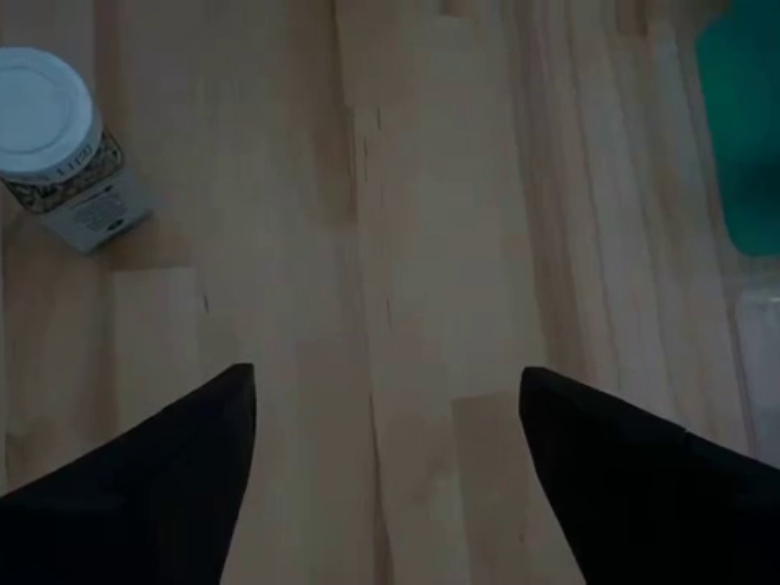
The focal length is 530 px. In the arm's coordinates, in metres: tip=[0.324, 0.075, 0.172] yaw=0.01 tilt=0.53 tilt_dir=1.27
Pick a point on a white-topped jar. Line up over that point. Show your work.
White-topped jar: pixel (23, 116)
Going straight down, the gripper lands at: (305, 378)
Error right in the image ≈ -0.106 m
Error up in the image ≈ 0.086 m
Image right, in the arm's axes = (cos(yaw), sin(yaw)) = (cos(0.01), sin(0.01)) = (1.000, 0.010)
Image up, in the arm's axes = (-sin(yaw), cos(yaw)) = (-0.010, 1.000)
Move = error right × image right + error up × image up = -0.106 × (1.000, 0.010) + 0.086 × (-0.010, 1.000) = (-0.107, 0.085) m
Goal = tip + move = (0.324, 0.075) + (-0.107, 0.085) = (0.217, 0.160) m
Distance to move = √((-0.107)² + 0.085²) = 0.137 m
Already lined up (within 0.02 m)? 0.137 ≥ 0.02, so no
